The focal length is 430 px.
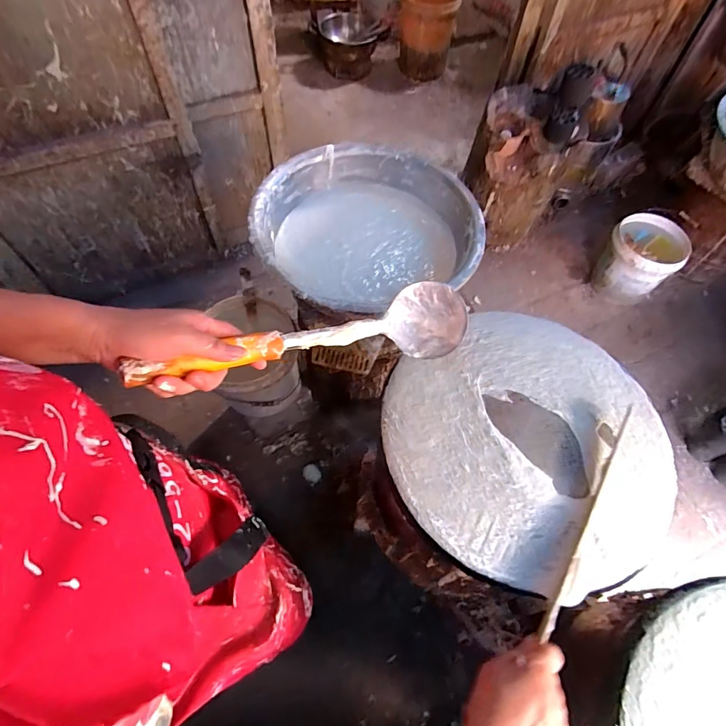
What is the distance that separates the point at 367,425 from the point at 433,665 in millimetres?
672

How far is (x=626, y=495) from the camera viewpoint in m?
0.526

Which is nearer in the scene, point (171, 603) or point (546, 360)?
point (171, 603)

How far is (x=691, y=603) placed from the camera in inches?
18.51

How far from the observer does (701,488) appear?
55.58 inches

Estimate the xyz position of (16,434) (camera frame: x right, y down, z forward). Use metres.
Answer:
(-0.175, 0.036, 0.221)

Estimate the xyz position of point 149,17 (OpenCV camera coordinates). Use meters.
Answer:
(-0.535, -0.869, 1.099)

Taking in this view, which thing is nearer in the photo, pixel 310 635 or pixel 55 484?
pixel 55 484

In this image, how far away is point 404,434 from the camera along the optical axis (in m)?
0.551

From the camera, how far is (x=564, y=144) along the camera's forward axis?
1658mm

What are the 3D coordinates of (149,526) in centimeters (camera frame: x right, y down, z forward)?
(-13.4, 10.3, 27.3)

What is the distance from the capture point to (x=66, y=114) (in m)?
1.185

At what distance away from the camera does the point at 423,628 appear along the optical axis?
3.902ft

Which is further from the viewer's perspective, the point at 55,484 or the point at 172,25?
the point at 172,25

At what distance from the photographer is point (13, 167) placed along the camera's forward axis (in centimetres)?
122.0

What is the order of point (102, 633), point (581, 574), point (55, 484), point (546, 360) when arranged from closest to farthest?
point (102, 633)
point (55, 484)
point (581, 574)
point (546, 360)

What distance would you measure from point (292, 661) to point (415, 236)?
123.5 cm

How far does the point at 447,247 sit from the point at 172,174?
3.253ft

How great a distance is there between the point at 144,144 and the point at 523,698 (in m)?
1.564

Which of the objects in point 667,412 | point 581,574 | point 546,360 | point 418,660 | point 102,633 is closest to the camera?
point 102,633

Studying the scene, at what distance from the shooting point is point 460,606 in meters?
0.795

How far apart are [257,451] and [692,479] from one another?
1450mm

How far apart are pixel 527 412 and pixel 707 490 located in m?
1.302
